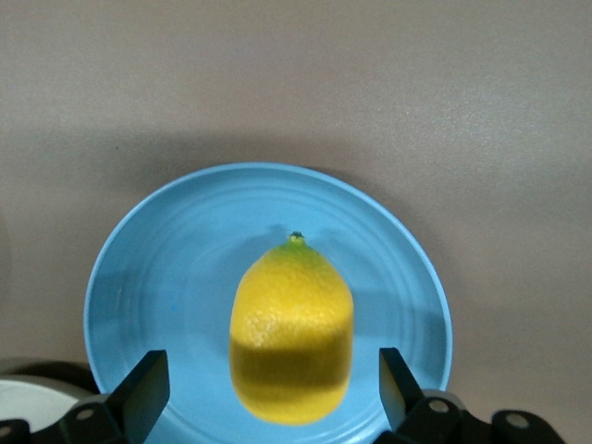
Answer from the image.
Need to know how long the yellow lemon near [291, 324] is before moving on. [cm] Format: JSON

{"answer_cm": 9}

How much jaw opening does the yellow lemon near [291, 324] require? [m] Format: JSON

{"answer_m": 0.06}

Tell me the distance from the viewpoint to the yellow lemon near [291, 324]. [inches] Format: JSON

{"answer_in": 6}

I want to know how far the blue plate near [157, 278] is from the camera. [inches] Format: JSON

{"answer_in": 8}

